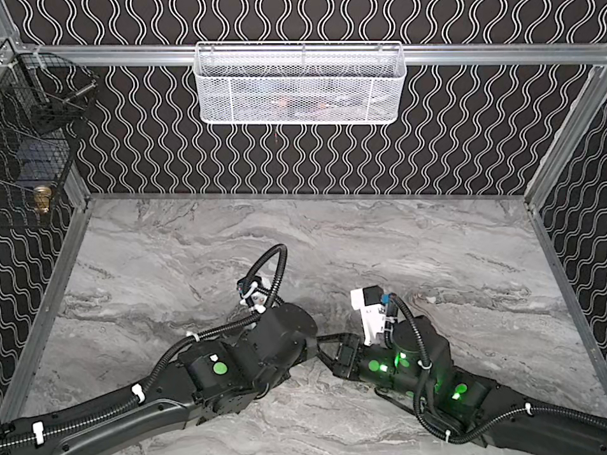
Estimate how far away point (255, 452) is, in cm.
83.7
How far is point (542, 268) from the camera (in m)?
1.086
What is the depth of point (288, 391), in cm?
90.8
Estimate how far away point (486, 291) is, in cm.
105.0
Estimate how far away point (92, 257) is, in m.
1.108
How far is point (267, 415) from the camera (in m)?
0.878
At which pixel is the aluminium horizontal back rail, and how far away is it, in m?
(25, 55), 0.926 m
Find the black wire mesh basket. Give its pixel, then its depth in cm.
(11, 166), 94.8 cm
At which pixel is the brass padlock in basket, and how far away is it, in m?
(42, 193), 0.820 m
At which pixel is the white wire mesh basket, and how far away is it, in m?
(339, 88), 0.962 m
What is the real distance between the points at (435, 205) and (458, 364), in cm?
43.0
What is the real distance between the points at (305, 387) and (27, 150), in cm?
70.1
